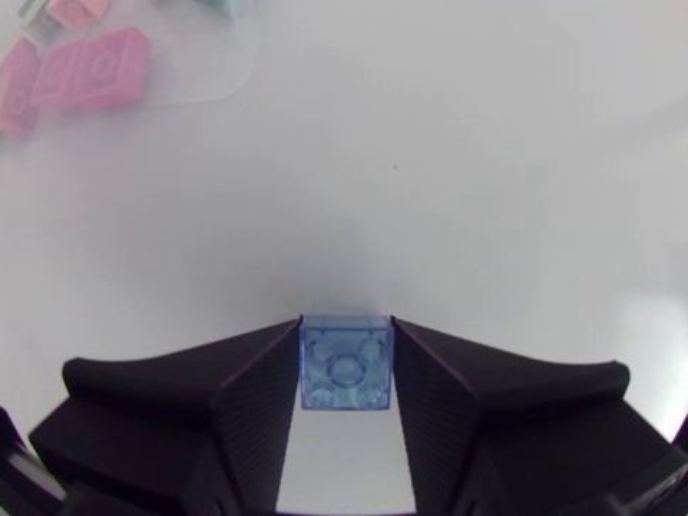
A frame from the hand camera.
Is it the blue brick at (346, 364) or the surface at (343, 267) that's closer to the camera?

the blue brick at (346, 364)

Is it the surface at (112, 218) or the surface at (128, 409) that's closer to the camera?

the surface at (128, 409)

What depth does the camera see the surface at (338, 293) at?

5.0 inches

distance from the blue brick at (346, 364) to the surface at (238, 263)?

2.3 inches

What's the camera depth reading for the surface at (238, 263)?

4.9 inches

I need the actual distance from the surface at (112, 218) to the surface at (338, 293), not the on-screen one.

4.4 inches

Not the pixel distance, the real one: how far is the surface at (328, 506) from the surface at (343, 267)?

4.8 inches

depth of the surface at (192, 115)

4.9 inches

